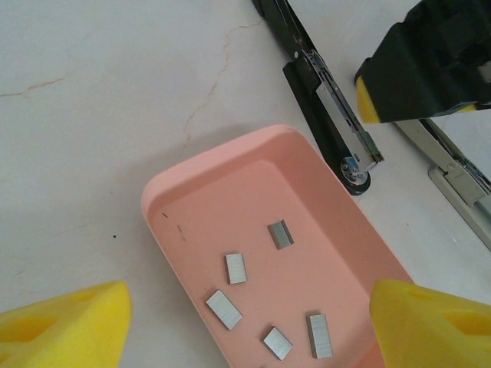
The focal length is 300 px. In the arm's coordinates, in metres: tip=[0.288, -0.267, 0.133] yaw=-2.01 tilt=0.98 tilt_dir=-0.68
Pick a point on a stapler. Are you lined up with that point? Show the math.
Stapler: pixel (322, 123)
Where the gripper would land if lowered straight down: (192, 320)
Error right in the image ≈ 0.108 m
Error up in the image ≈ 0.171 m
Image right, in the arm's axes = (cos(yaw), sin(yaw)) = (cos(-2.01), sin(-2.01)) = (-0.425, -0.905)
Image up, in the arm's axes = (-sin(yaw), cos(yaw)) = (0.905, -0.425)
Move = error right * image right + error up * image up = 0.108 * (-0.425, -0.905) + 0.171 * (0.905, -0.425) = (0.109, -0.170) m
Target = tip + move = (0.288, -0.267) + (0.109, -0.170) = (0.397, -0.437) m
Length of the move = sqrt(0.109^2 + (-0.170)^2) = 0.202 m
Lined up (within 0.02 m)? 0.202 >= 0.02, so no
